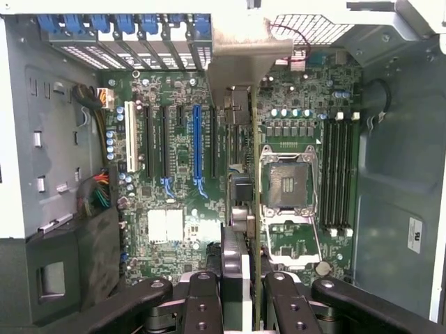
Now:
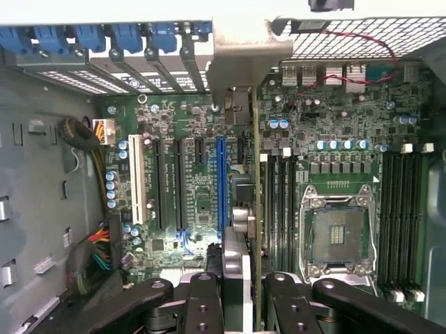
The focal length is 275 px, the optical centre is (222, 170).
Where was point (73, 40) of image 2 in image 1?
[88, 24]
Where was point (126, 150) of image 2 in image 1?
[122, 114]
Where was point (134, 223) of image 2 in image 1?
[128, 171]
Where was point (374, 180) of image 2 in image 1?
[317, 142]
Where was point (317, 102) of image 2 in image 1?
[271, 79]
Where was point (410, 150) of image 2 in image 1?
[342, 117]
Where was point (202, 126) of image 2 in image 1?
[182, 97]
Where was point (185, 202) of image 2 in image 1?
[168, 157]
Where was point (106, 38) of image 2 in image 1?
[111, 24]
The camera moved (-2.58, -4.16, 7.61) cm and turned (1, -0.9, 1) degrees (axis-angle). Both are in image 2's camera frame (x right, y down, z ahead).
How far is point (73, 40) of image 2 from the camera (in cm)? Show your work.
Same point in image 1: (88, 24)
Lens distortion: small
Corrected for the turn = (88, 24) rotated by (-1, 0.9, -1) degrees = (92, 33)
Disparity in x = 92 − 73 = 19 px
Pixels from centre = 92 − 222 = -130 px
Depth = (focal length × move right − pixels from centre × move ahead) / disparity = (275 × (-2.58) − (-130) × 7.61) / 19 = (-709.5 − (-989.3)) / 19 = 279.8 / 19 = 14.7 cm
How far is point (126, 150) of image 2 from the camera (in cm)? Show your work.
Same point in image 1: (122, 114)
Lens distortion: small
Corrected for the turn = (122, 114) rotated by (-1, 0.9, -1) degrees = (126, 121)
Disparity in y = 121 − 150 = -29 px
Pixels from centre = 121 − 170 = -49 px
Depth = (focal length × move down − pixels from centre × move ahead) / disparity = (275 × (-4.16) − (-49) × 7.61) / (-29) = (-1144 − (-372.89)) / (-29) = -771.11 / (-29) = 26.6 cm
